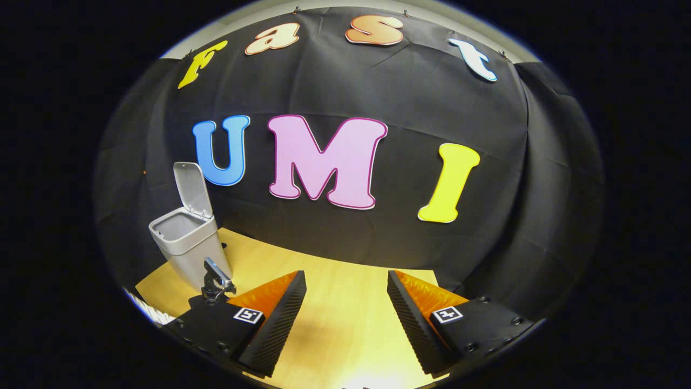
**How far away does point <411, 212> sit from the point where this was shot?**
20.8 in

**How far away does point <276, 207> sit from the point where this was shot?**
23.5 in

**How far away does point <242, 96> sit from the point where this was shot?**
16.0 in

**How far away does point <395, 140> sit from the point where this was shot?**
17.2 in

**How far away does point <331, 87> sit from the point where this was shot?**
15.3 in

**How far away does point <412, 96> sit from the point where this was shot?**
14.7 in

